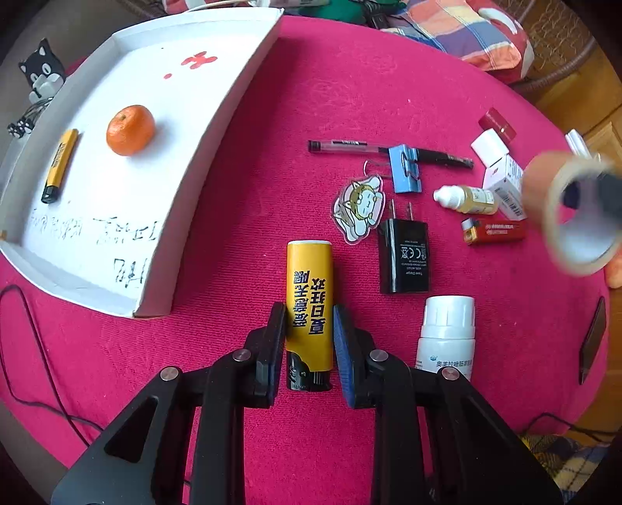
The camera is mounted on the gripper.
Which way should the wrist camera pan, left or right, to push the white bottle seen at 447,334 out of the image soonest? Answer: left
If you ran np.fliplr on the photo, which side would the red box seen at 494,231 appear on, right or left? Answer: left
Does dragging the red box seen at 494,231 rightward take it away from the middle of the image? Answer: yes
